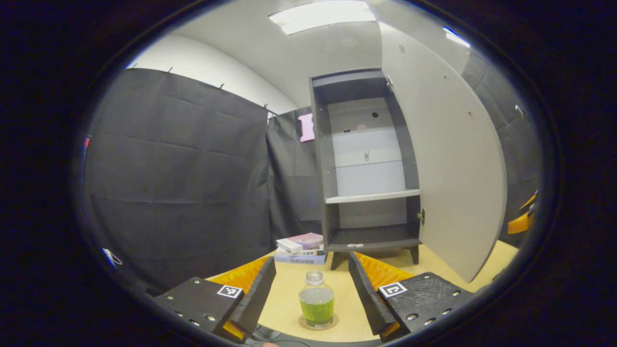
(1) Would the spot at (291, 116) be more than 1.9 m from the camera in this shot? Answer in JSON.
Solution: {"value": false}
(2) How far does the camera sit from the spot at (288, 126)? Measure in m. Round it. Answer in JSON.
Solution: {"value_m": 1.4}
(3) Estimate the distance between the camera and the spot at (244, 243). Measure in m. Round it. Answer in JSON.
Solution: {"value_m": 1.0}
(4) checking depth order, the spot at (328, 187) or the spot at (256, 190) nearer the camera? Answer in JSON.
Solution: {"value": "spot at (328, 187)"}
